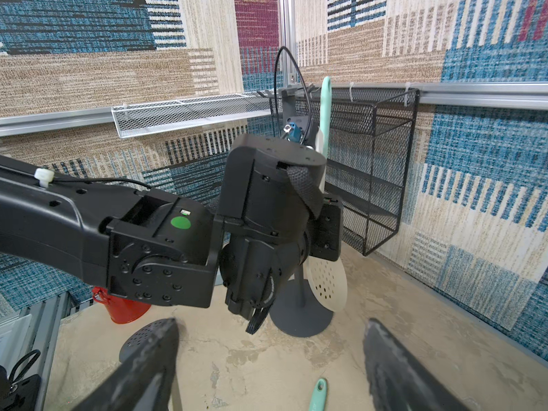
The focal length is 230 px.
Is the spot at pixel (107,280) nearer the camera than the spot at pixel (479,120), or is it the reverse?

The spot at pixel (107,280)

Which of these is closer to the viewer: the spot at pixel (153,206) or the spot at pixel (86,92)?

The spot at pixel (153,206)

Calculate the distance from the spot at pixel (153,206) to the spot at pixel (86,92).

47.6 cm

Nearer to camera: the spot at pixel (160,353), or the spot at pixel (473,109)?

The spot at pixel (160,353)

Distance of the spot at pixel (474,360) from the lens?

39.8 cm

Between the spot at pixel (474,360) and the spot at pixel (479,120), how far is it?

37.9 cm

